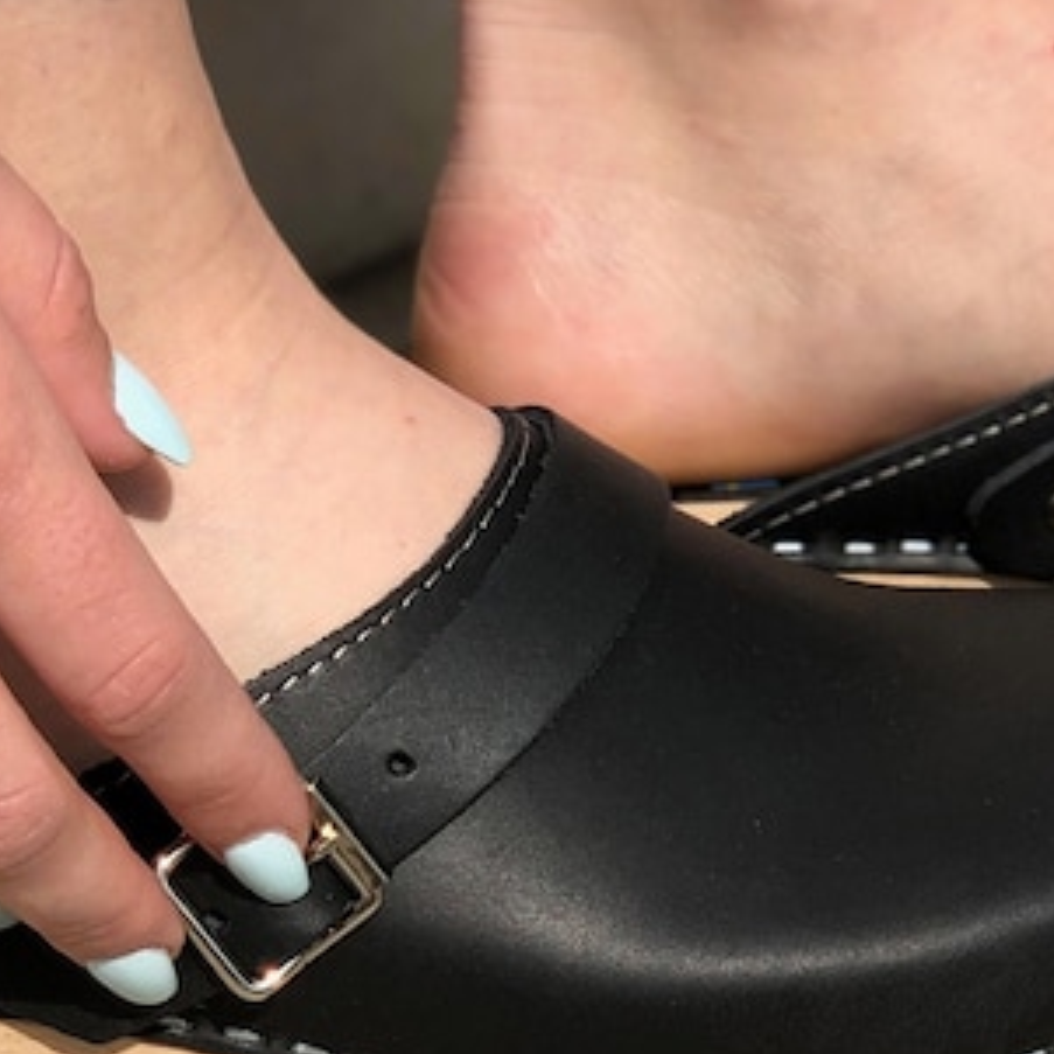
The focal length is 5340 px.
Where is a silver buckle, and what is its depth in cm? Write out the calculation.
Location: (323, 863)
Opposite edges: (194, 943), (376, 863)
Size in the image = sqrt((376 - 194)^2 + (943 - 863)^2) = 199 px
True size: about 2.8 cm
Depth = focal length * true size / size in the image = 5340 * 2.8 / 199 = 75.1 cm
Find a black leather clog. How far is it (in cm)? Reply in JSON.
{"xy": [579, 919], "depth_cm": 76.4}
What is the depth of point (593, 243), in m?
0.895
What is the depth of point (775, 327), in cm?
88.6
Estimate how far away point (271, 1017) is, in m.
0.774
